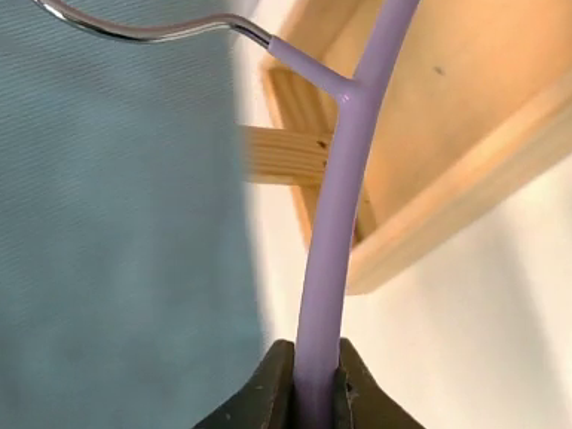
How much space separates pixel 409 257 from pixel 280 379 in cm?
33.5

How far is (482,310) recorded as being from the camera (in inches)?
14.99

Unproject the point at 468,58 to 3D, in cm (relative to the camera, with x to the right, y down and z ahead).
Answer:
(12.2, -10.4, 39.1)

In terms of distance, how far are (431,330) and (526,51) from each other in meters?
0.20

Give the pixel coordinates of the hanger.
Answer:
[351, 132]

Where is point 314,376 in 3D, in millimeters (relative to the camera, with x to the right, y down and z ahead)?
(5, 31, 109)

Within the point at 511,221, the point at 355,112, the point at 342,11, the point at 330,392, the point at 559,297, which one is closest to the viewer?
the point at 330,392

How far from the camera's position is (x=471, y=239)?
1.283 feet

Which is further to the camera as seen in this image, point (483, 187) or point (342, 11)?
point (342, 11)

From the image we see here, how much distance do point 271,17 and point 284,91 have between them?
15.4cm

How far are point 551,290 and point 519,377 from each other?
62 millimetres

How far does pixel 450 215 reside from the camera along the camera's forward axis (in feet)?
1.23

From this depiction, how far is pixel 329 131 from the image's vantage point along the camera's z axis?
541 millimetres

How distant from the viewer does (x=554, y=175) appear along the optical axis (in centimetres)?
33.4

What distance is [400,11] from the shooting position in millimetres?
141

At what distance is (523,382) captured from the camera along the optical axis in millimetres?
348

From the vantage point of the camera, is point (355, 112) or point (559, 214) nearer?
point (355, 112)

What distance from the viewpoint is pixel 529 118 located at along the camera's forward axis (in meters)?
0.29
